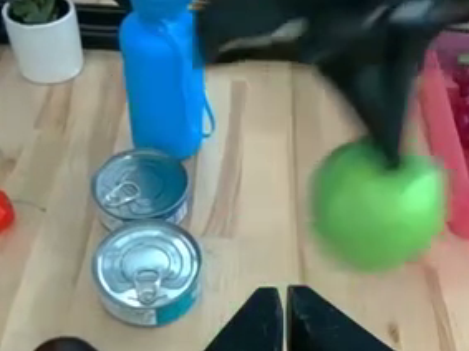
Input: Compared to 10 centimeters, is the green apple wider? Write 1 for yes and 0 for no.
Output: 0
